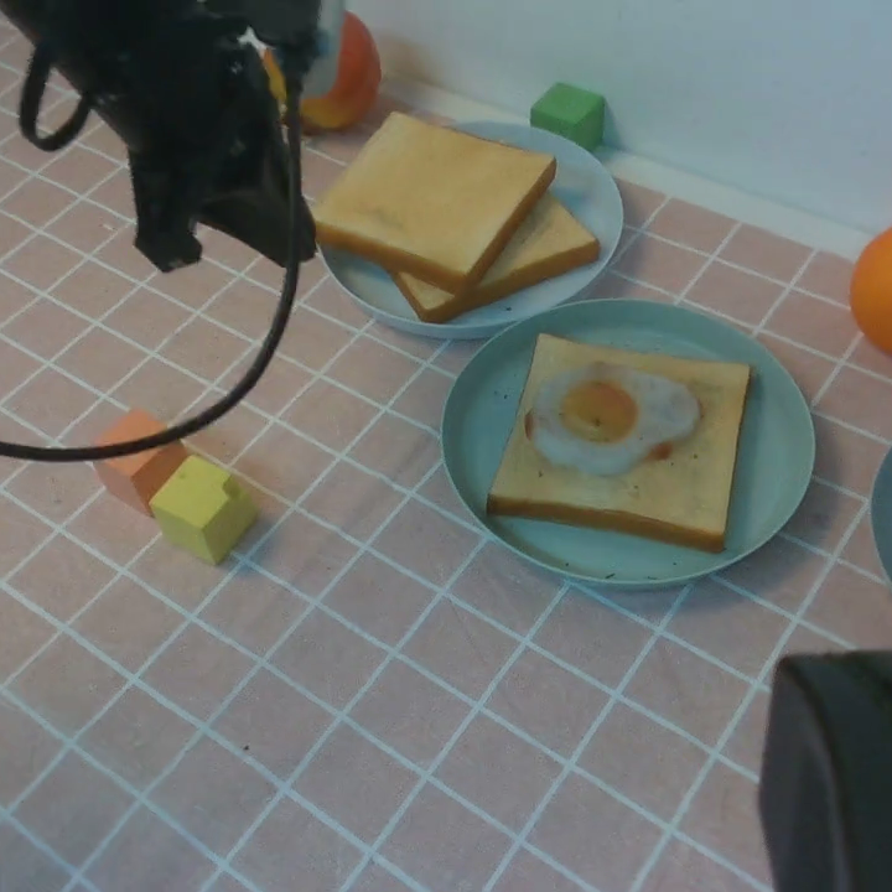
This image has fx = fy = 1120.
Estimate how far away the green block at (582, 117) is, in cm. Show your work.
True size: about 4.8 cm
Edge pixels: (539, 98), (606, 128)
Size in pixels = sqrt((606 - 539)^2 + (128 - 98)^2) = 73 px
Distance from the camera = focal length * true size / size in pixels = 1120 * 4.8 / 73 = 73.6 cm
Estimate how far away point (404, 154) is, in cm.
70.5
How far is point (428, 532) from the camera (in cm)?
57.6
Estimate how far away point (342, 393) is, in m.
0.643
